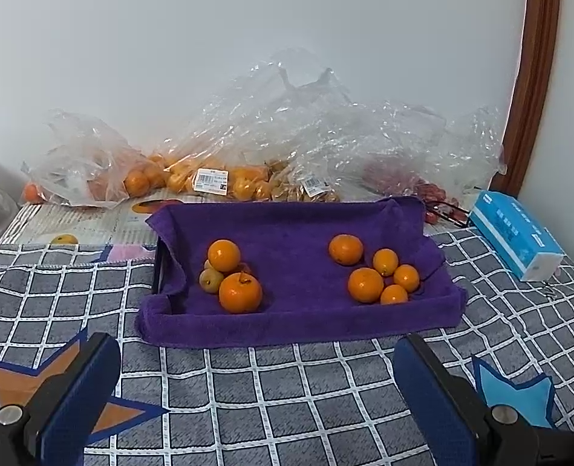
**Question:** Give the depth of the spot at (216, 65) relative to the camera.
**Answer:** 56.4 centimeters, roughly.

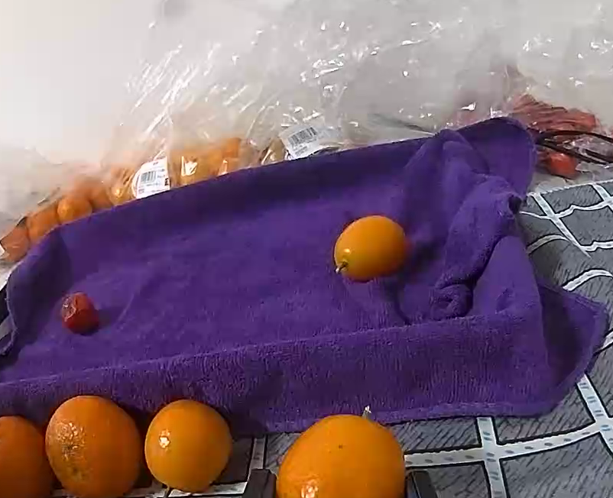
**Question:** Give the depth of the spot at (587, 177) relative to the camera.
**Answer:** 29.6 centimeters, roughly.

